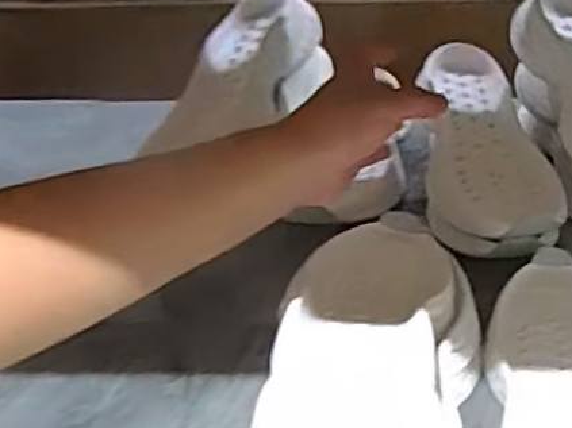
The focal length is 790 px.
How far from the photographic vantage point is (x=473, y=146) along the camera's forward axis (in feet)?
2.272

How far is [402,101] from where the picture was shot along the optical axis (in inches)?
19.46

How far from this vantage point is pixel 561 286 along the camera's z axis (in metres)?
0.564

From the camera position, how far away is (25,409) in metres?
0.590

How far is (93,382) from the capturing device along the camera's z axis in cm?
60.3

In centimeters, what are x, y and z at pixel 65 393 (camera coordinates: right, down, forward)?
(-15.2, 13.1, 59.9)

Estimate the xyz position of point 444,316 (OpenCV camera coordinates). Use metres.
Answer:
(0.099, 0.064, 0.479)

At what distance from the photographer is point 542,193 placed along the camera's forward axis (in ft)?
2.020

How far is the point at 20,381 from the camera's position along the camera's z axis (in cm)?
61.6

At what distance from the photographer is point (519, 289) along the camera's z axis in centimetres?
56.8

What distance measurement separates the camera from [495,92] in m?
0.742
